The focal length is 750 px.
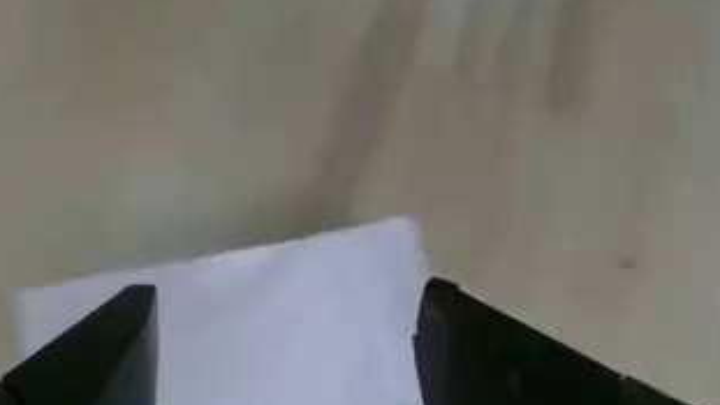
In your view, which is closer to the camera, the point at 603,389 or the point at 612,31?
the point at 603,389

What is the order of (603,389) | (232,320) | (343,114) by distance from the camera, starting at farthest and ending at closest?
(343,114), (232,320), (603,389)

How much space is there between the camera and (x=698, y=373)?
0.534 ft

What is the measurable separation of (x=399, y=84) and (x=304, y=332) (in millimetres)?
61

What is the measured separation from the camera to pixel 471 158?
17.1cm

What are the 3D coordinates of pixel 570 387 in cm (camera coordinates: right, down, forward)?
(2.0, 1.8, 7.7)

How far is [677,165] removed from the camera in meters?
0.18

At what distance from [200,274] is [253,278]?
0.01m

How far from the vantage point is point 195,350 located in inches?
5.73

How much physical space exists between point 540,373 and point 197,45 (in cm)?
11.8

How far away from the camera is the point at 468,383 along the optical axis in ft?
0.29

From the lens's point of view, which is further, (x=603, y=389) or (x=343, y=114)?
(x=343, y=114)

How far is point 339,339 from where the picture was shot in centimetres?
15.2

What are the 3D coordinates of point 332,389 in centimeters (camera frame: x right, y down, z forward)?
(-0.6, 3.7, 14.9)

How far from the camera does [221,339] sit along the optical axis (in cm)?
14.7

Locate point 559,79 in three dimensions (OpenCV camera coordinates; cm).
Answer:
(4.5, -2.8, 18.3)

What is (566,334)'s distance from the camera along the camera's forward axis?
161 millimetres

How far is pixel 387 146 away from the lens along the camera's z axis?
0.17m

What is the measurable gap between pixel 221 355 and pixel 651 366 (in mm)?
85

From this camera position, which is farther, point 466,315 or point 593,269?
point 593,269

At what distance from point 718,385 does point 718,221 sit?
3.5cm

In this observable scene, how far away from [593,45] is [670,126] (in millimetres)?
25

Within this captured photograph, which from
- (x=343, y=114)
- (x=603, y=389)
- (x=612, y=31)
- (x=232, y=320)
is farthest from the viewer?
(x=612, y=31)
